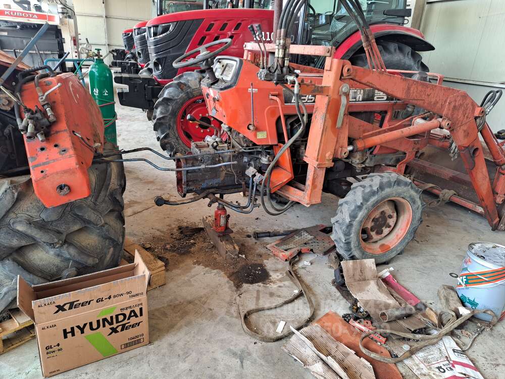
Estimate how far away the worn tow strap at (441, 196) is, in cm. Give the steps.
Edge pixels: (422, 192), (455, 192)
True size ≈ 35.5 cm
Size in the image = 455 − 422 = 33 px
Focal length ≈ 360 px
Distance from the camera = focal length × true size / size in the image = 360 × 35.5 / 33 = 387.3 cm
